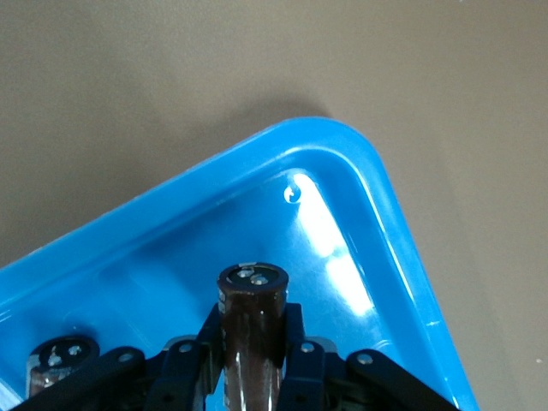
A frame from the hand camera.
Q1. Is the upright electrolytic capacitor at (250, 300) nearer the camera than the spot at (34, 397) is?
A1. No

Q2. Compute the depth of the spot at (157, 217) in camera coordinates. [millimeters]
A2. Approx. 132 mm

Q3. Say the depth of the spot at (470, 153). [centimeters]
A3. Approx. 18 cm

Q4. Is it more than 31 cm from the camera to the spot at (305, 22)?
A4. No

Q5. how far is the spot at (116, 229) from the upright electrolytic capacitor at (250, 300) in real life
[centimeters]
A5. Approx. 6 cm

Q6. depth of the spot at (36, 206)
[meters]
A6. Approx. 0.16 m

